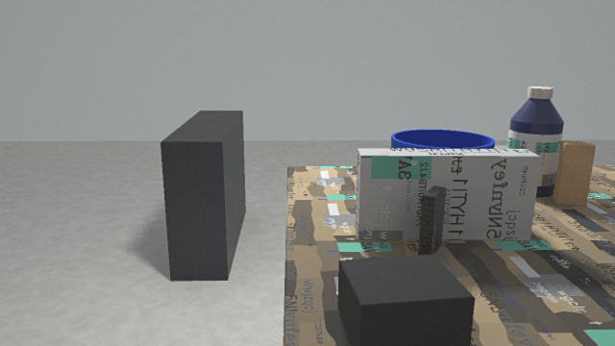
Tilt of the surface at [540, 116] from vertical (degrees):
36°
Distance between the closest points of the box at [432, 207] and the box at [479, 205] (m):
0.008 meters
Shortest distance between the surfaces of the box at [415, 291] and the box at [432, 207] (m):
0.077 meters
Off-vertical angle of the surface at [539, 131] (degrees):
0°
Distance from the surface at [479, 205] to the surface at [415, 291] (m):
0.210 meters
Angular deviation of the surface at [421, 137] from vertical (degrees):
1°
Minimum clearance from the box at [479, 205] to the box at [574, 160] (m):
0.120 meters
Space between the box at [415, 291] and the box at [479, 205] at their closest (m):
0.122 meters
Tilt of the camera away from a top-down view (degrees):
75°
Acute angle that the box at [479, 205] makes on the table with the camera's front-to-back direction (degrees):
90°
